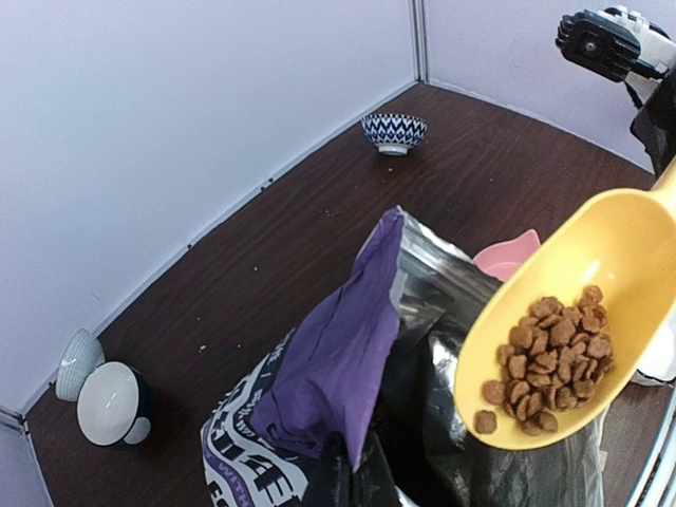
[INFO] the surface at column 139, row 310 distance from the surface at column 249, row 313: 8 inches
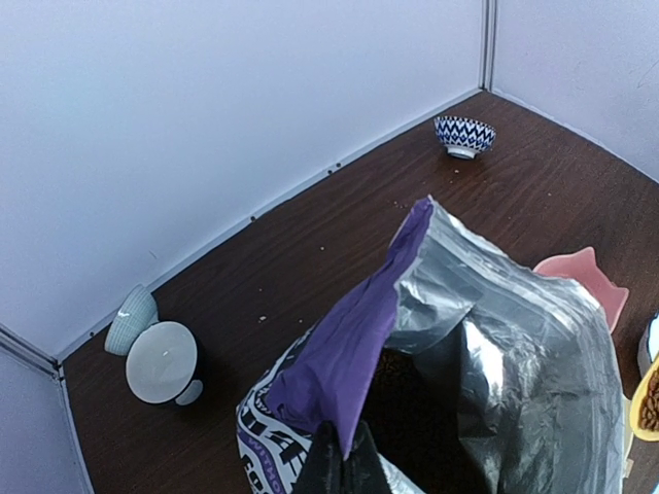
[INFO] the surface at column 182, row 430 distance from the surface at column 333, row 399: 16 inches
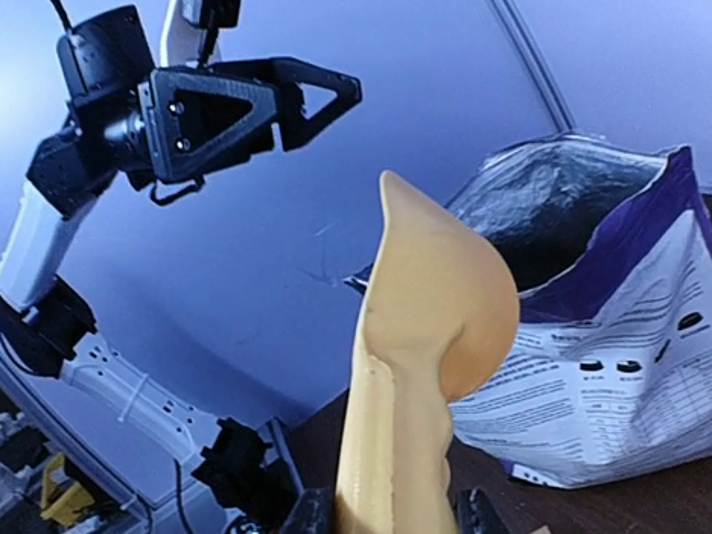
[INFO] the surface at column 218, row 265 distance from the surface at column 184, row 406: 10 inches
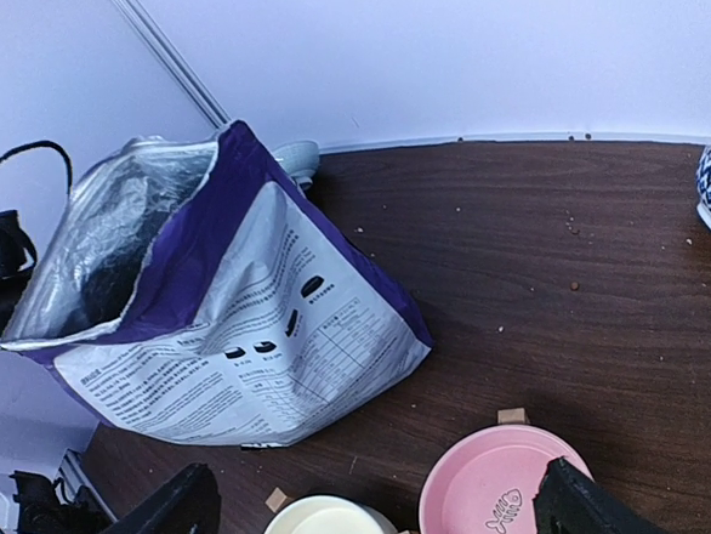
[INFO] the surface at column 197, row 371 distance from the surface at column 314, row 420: 4 inches
